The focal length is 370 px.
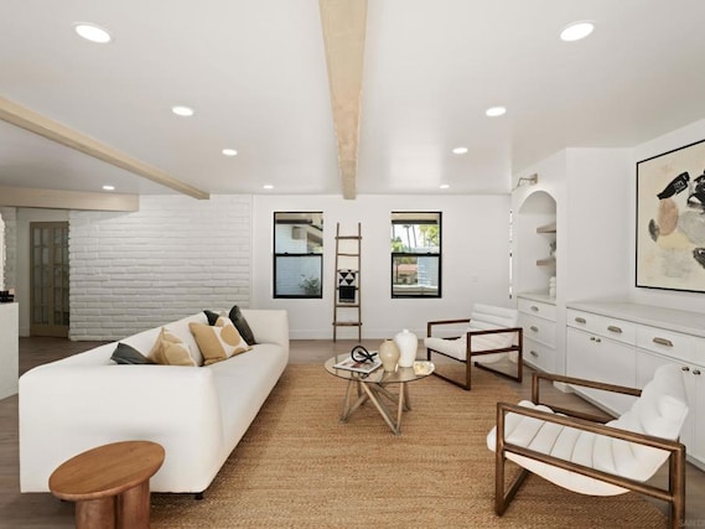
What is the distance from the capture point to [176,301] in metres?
5.96

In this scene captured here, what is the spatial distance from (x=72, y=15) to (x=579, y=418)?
3174 mm

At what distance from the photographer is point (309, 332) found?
604 centimetres

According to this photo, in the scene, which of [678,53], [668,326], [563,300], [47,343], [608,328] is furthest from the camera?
[47,343]

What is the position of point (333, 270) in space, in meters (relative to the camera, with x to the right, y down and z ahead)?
(-0.31, 0.10, 6.05)

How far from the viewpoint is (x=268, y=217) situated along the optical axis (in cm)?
605

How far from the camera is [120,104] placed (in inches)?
97.8

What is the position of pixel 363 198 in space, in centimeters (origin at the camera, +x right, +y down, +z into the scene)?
(18, -108, 607)

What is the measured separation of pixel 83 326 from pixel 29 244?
1821mm

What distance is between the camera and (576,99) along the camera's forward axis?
2.47 m

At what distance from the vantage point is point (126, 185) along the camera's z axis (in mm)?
5075

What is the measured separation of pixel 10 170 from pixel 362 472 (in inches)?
191

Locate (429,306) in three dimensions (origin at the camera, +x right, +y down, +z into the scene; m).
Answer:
(1.25, 0.69, 6.09)

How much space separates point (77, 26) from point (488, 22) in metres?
1.83

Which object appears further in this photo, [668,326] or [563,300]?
[563,300]

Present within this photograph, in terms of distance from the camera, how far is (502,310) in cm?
424

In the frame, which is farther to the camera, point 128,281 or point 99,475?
point 128,281

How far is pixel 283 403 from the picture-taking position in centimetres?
328

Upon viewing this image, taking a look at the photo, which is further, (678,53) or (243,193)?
(243,193)

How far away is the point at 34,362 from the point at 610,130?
6776 mm

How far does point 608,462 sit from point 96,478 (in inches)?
85.1

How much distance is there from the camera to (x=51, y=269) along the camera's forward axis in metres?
6.31

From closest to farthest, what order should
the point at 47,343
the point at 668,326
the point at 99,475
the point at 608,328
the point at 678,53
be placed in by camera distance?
the point at 99,475, the point at 678,53, the point at 668,326, the point at 608,328, the point at 47,343
